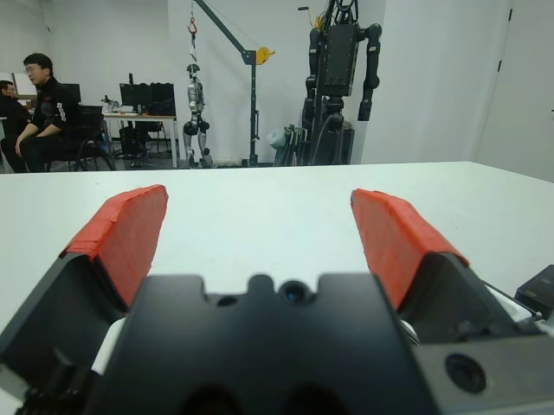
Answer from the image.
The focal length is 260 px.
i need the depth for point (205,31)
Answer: 89.6 in
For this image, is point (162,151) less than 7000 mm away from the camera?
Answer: yes
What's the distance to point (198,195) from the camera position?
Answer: 18.5 in
